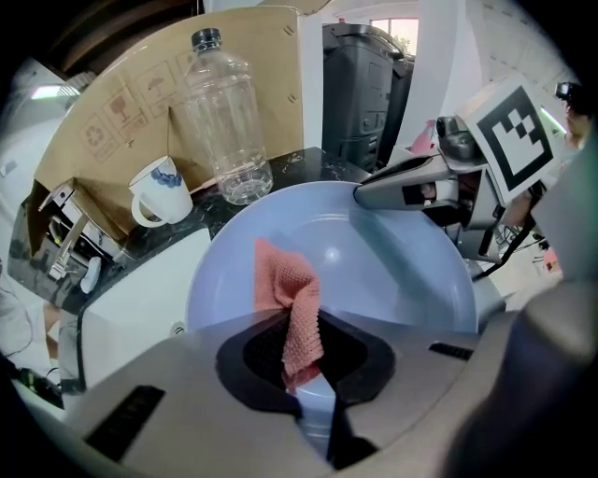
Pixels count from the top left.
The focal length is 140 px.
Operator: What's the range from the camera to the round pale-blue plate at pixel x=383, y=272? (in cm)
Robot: Estimated at 14.0 cm.
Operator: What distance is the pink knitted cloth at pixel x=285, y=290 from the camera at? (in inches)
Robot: About 4.1 in from the camera.
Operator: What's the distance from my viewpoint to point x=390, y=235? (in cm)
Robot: 15.7 cm or so.
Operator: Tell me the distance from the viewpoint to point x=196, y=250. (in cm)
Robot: Its depth is about 17.3 cm.
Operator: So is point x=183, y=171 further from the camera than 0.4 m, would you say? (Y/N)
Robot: N.
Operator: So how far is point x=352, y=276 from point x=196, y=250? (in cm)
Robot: Estimated: 20.6 cm.
